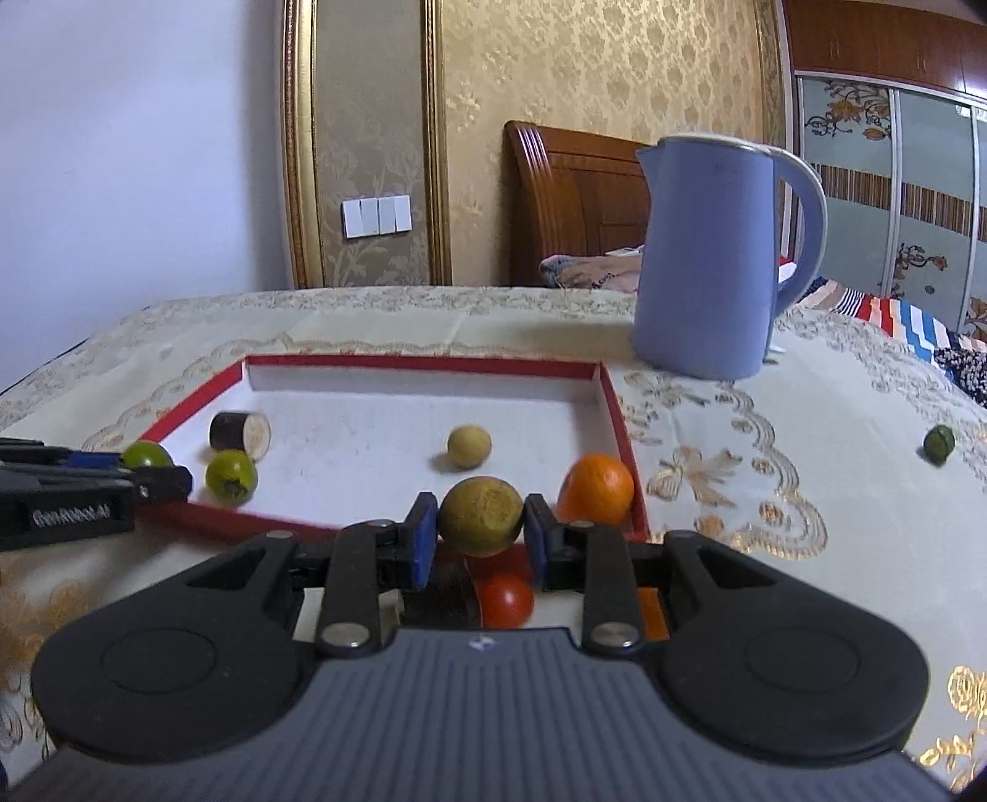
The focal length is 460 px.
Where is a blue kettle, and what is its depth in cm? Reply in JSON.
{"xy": [710, 260], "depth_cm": 37.7}
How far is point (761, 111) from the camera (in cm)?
199.9
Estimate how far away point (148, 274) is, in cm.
83.6
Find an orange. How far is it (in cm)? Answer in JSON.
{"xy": [596, 488], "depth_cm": 21.6}
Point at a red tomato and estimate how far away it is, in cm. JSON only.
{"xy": [506, 599], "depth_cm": 17.5}
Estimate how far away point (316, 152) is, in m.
0.902
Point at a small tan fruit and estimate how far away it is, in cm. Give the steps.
Position in the image: (469, 446)
Edge pixels: (445, 447), (491, 447)
Span in the image = 491 - 445 = 46 px
Actual span ≈ 2.9 cm
Depth = focal length · actual span / span in the image = 460 · 2.9 / 46 = 29.0 cm
